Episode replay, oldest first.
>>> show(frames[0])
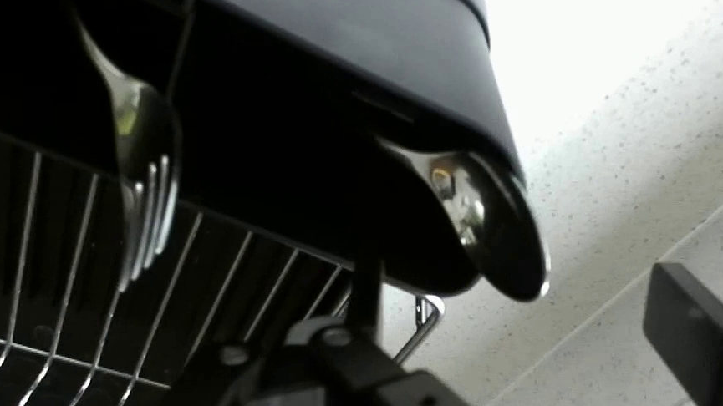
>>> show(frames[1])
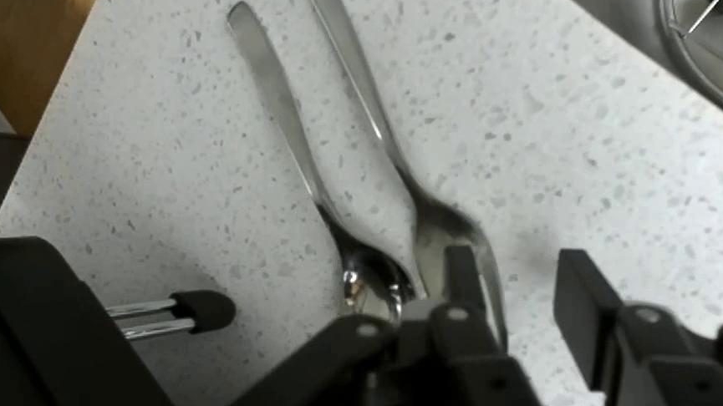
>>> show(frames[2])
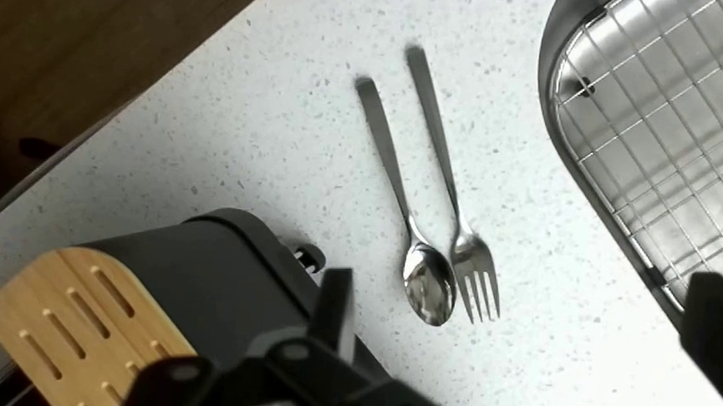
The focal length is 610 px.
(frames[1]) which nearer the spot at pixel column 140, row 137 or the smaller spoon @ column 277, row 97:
The smaller spoon @ column 277, row 97.
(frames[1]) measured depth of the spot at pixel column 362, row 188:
22 cm.
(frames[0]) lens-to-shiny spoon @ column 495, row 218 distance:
17 cm.
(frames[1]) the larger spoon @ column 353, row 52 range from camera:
22 cm.
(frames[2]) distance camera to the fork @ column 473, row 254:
39 cm.
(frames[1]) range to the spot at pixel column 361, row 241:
22 cm.
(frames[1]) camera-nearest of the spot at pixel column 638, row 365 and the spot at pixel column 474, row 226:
The spot at pixel column 638, row 365.
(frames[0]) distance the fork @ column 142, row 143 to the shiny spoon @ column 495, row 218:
9 cm.
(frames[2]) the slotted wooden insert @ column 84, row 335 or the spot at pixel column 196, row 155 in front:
The slotted wooden insert @ column 84, row 335.
